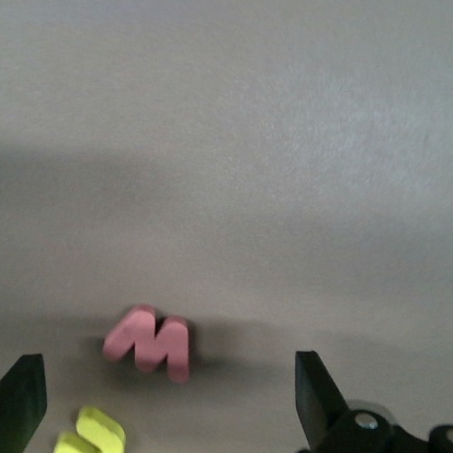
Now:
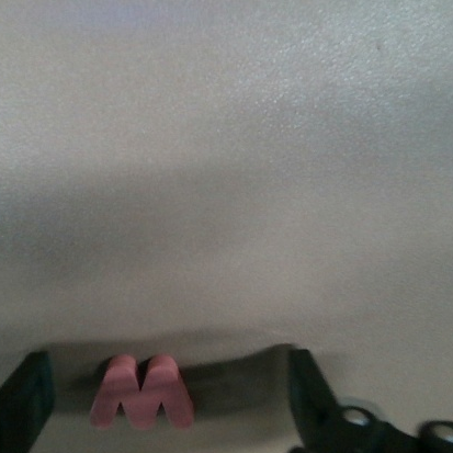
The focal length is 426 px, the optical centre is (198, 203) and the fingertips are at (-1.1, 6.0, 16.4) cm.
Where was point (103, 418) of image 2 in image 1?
[117, 352]
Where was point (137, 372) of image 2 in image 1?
[155, 321]
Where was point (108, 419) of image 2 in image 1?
[120, 355]
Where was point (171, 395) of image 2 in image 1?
[177, 349]
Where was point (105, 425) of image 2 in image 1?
[114, 358]
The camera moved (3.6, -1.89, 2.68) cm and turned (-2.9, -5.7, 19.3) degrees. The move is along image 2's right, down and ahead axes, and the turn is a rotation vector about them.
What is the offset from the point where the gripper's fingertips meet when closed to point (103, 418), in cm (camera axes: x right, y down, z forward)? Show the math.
In image 1: (117, 352)
Lens distortion: small
Without the rotation = (117, 352) rotated by (2.9, 5.7, -19.3) degrees = (209, 338)
Parallax in x = 209 - 103 = 106 px
Pixels from centre = 209 - 198 = 11 px
Depth = (focal length * move right - pixels from centre * move ahead) / parallax = (426 * 3.6 - 11 * 2.68) / 106 = (1533.6 - 29.48) / 106 = 1504.12 / 106 = 14.2 cm
Right of the camera = (x - centre x) * depth / focal length = (103 - 198) * 14.2 / 426 = -3.2 cm
Down from the camera = (y - centre y) * depth / focal length = (418 - 203) * 14.2 / 426 = 7.2 cm
Offset = (right, down, depth) - fingertips = (-3.2, 7.2, 14.2) - (-1.1, 6.0, 16.4) = (-2.1, 1.2, -2.2) cm
Between the fingers? maybe
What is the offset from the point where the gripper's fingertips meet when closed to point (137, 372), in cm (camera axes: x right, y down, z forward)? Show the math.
In image 1: (155, 321)
Lens distortion: small
Without the rotation = (155, 321) rotated by (2.9, 5.7, -19.3) degrees = (234, 299)
Parallax in x = 234 - 137 = 97 px
Pixels from centre = 234 - 198 = 36 px
Depth = (focal length * move right - pixels from centre * move ahead) / parallax = (426 * 3.6 - 36 * 2.68) / 97 = (1533.6 - 96.48) / 97 = 1437.12 / 97 = 14.8 cm
Right of the camera = (x - centre x) * depth / focal length = (137 - 198) * 14.8 / 426 = -2.1 cm
Down from the camera = (y - centre y) * depth / focal length = (372 - 203) * 14.8 / 426 = 5.9 cm
Offset = (right, down, depth) - fingertips = (-2.1, 5.9, 14.8) - (-1.1, 6.0, 16.4) = (-1.0, -0.1, -1.6) cm
Between the fingers? yes
